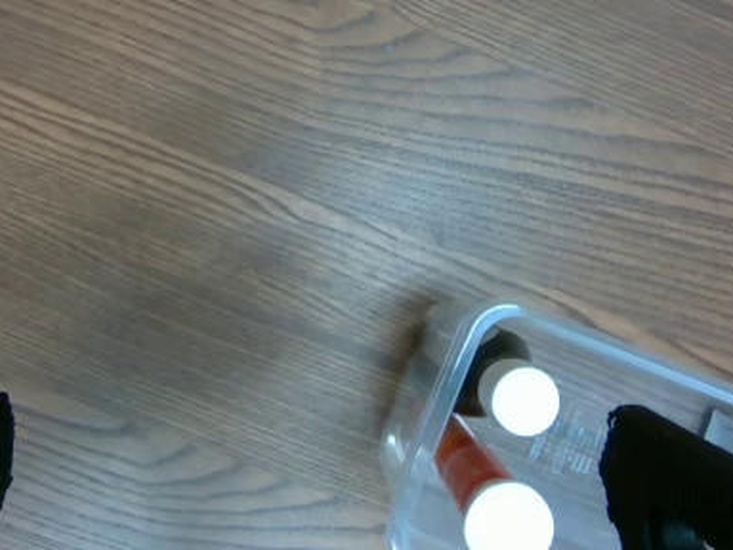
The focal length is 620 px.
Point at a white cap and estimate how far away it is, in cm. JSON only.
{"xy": [508, 518], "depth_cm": 23.8}
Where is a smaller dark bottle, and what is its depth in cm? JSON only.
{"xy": [508, 390], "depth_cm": 26.3}
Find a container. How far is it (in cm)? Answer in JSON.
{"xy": [606, 375], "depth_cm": 38.4}
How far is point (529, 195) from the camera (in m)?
0.382
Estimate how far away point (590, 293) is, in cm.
38.4
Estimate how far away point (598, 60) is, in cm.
38.7
